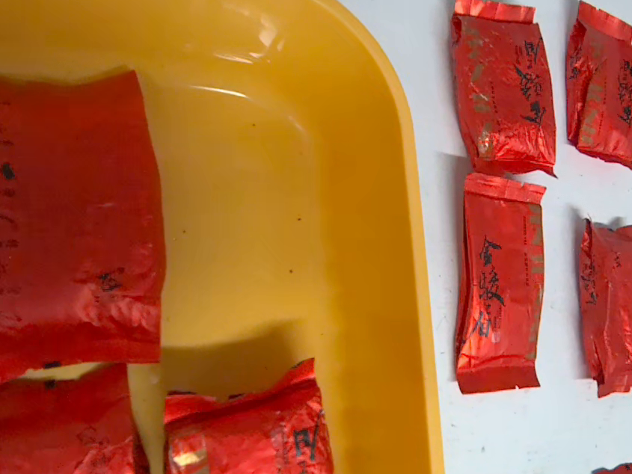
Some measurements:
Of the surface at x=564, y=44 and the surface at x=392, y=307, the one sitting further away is the surface at x=564, y=44.
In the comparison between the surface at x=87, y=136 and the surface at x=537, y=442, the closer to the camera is the surface at x=87, y=136.
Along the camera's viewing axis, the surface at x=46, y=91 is 20 centimeters out.
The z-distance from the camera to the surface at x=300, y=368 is 20 centimeters.
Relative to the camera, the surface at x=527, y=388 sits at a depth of 25 centimeters.
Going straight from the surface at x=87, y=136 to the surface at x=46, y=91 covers 2 centimeters.
